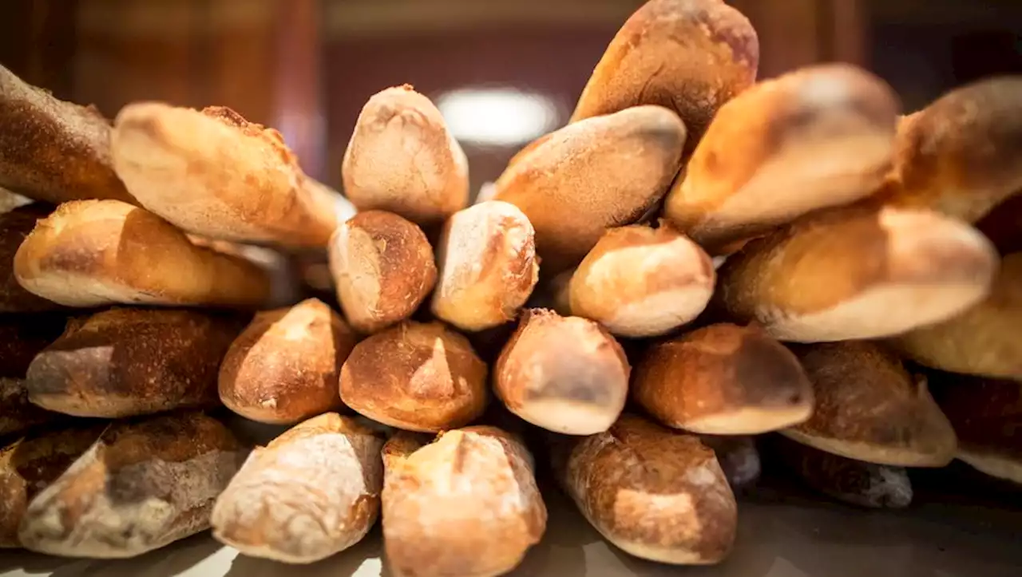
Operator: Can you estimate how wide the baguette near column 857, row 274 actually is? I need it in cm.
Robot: Probably around 6.1cm.
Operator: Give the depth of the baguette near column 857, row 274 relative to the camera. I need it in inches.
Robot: Somewhere near 17.4in.
